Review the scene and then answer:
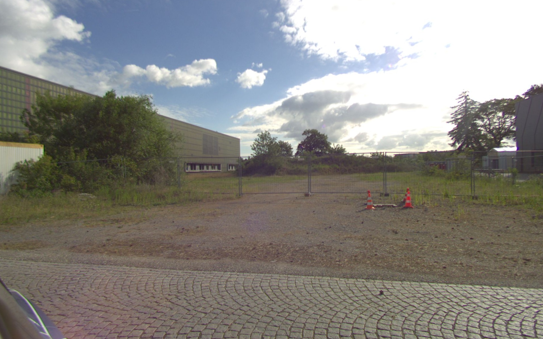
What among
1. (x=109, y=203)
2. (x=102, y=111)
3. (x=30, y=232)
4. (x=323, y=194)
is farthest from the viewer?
(x=102, y=111)

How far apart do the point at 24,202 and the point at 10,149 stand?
11.0 feet

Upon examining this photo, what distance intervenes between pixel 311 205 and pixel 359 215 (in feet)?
9.26

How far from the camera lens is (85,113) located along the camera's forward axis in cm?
1888

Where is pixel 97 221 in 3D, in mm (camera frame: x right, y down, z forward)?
(-5144, 1493, 8923)

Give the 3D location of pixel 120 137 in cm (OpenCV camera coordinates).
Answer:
(-1037, -213, 2055)

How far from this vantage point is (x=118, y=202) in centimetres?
1227

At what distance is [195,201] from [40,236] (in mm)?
6695

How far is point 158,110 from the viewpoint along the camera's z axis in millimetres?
24369

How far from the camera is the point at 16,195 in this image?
12.5m

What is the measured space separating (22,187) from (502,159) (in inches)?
2635

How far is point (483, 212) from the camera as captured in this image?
28.9 feet

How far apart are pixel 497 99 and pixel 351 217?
89.5 meters

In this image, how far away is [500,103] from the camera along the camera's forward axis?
76.4 meters

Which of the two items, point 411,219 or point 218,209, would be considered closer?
point 411,219

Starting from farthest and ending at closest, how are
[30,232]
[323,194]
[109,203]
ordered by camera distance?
[323,194] > [109,203] > [30,232]

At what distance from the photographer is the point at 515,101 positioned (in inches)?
2918

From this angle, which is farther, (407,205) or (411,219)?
(407,205)

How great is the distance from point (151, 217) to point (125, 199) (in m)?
4.35

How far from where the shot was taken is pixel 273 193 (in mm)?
16787

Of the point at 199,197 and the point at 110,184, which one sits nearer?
the point at 199,197

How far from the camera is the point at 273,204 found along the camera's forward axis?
38.9 ft

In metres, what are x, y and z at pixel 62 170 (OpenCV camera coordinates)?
(-10.77, 0.06, 15.52)
